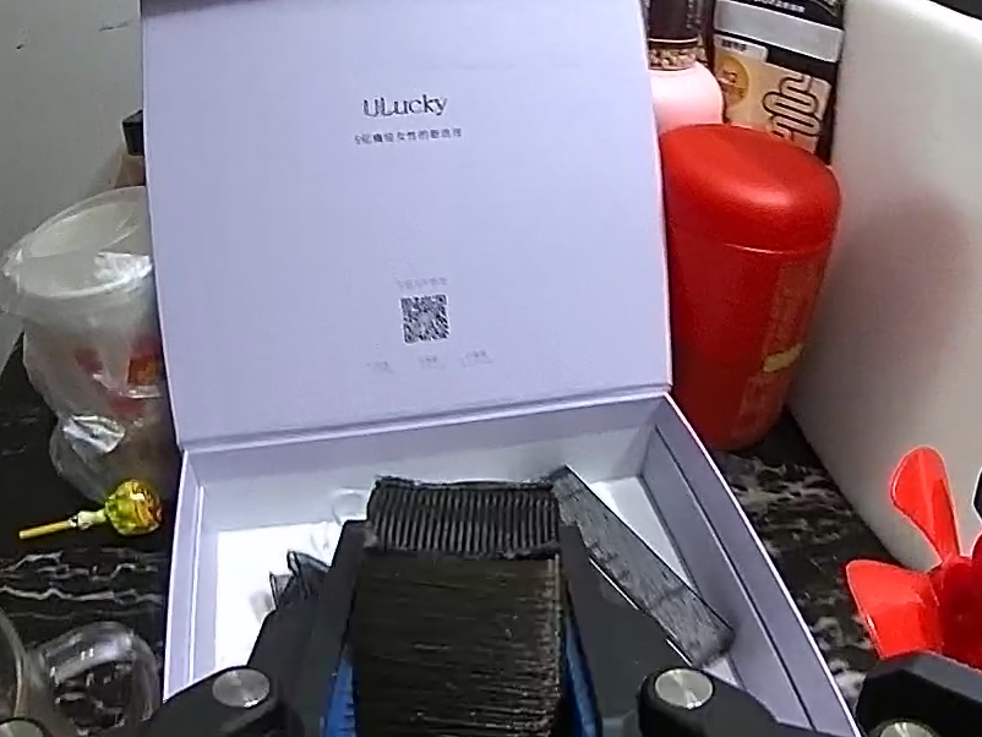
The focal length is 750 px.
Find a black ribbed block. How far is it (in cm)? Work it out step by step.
Position in the image: (458, 624)
Edge pixels: (351, 622), (565, 628)
Size in pixels = √((565 − 351)² + (628 − 622)²) = 214 px
Actual size ≈ 2.6 cm
Depth = focal length × actual size ÷ size in pixels = 750 × 2.6 ÷ 214 = 9.1 cm
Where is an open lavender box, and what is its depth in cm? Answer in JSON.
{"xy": [752, 576], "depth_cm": 27.1}
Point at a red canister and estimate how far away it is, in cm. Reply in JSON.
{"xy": [745, 282], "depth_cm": 32.2}
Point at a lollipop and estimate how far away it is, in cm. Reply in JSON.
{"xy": [115, 507], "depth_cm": 33.3}
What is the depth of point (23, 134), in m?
0.44
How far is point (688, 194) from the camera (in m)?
0.32
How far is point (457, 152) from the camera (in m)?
0.31
